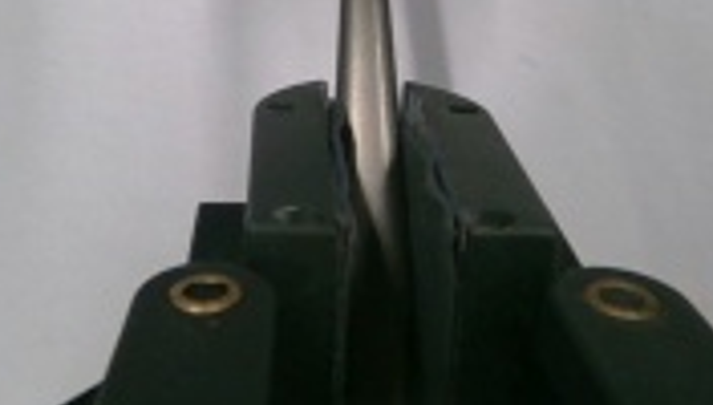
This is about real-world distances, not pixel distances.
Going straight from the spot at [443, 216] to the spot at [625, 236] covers 75 millimeters.
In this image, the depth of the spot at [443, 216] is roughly 79 millimeters.
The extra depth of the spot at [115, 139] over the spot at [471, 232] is 68 millimeters.
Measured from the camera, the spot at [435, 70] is 149 millimeters away.
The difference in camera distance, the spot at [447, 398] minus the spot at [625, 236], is -69 millimeters.
